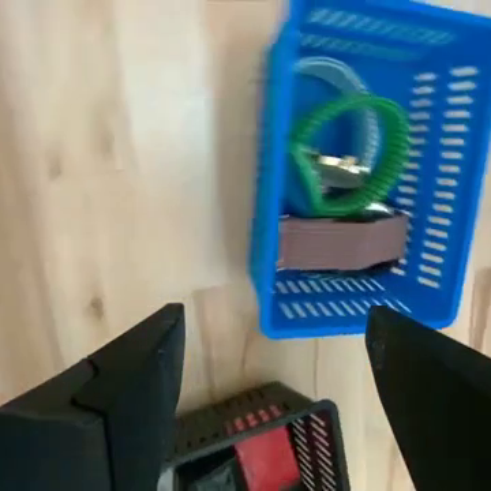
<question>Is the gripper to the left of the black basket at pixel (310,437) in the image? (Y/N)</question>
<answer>Y.</answer>
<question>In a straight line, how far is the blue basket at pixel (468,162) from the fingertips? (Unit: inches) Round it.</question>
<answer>6 inches.</answer>
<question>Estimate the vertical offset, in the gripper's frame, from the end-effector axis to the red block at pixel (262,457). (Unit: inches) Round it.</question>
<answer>6 inches down.</answer>
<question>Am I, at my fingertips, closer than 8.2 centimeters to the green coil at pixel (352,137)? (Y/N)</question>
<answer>N.</answer>
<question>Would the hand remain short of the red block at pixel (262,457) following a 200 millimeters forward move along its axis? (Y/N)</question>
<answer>N.</answer>
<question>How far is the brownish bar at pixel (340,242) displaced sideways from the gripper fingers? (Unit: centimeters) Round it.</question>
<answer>4 centimeters to the right.</answer>
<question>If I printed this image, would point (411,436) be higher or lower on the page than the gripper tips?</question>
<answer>Lower.</answer>
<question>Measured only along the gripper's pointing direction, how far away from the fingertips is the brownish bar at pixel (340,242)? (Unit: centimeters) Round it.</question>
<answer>10 centimeters.</answer>
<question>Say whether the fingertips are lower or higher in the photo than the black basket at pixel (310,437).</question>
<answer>Higher.</answer>
